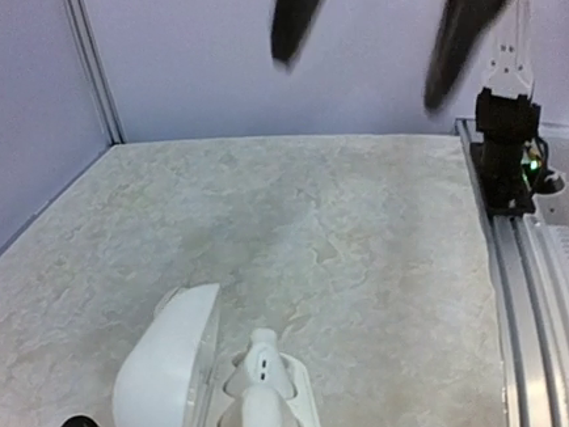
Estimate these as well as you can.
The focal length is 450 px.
Query: Would you say the spot at pixel column 450, row 197 lies more than 20 cm from where the camera is?
Options: No | Yes
Result: Yes
Query: What depth does the camera see the spot at pixel column 501, row 125 at?
Options: 24.8 cm | 52.4 cm
Result: 52.4 cm
Query: Which is farther out, the spot at pixel column 529, row 63 or the spot at pixel column 231, row 185?
Options: the spot at pixel column 529, row 63 | the spot at pixel column 231, row 185
Result: the spot at pixel column 231, row 185
Query: which of the spot at pixel column 278, row 169 and the spot at pixel column 390, row 426 does the camera see from farther away
Options: the spot at pixel column 278, row 169 | the spot at pixel column 390, row 426
Result: the spot at pixel column 278, row 169
